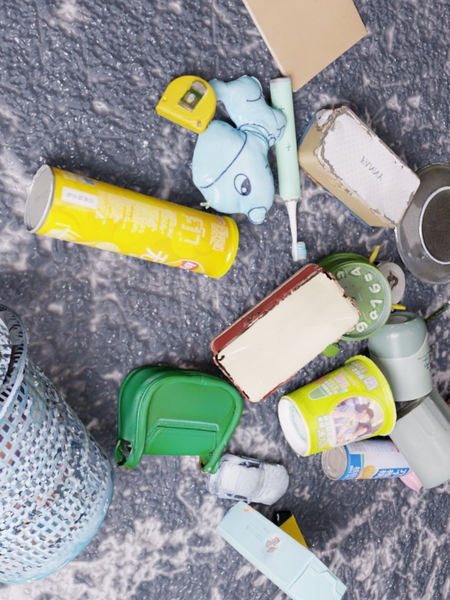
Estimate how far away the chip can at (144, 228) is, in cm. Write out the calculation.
Edge pixels: (28, 195), (236, 255)
Actual span parallel to the image plane ≈ 22.8 cm
Apparent span = √((236 − 28)² + (255 − 195)²) = 216 px
Focal length ≈ 760 px
Depth = focal length × actual span / apparent span = 760 × 22.8 / 216 = 80.2 cm
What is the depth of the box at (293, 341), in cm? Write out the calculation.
Edge pixels: (228, 378), (342, 288)
Actual span parallel to the image plane ≈ 17.2 cm
Apparent span = √((342 − 228)² + (378 − 288)²) = 145 px
Depth = focal length × actual span / apparent span = 760 × 17.2 / 145 = 90.2 cm
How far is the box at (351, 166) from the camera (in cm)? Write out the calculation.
Edge pixels: (308, 126), (404, 213)
Actual span parallel to the image plane ≈ 16.9 cm
Apparent span = √((404 − 308)² + (213 − 126)²) = 130 px
Depth = focal length × actual span / apparent span = 760 × 16.9 / 130 = 98.8 cm
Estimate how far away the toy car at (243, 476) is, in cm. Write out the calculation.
Edge pixels: (208, 474), (286, 491)
Actual span parallel to the image plane ≈ 9.9 cm
Apparent span = √((286 − 208)² + (491 − 474)²) = 80 px
Depth = focal length × actual span / apparent span = 760 × 9.9 / 80 = 94.0 cm
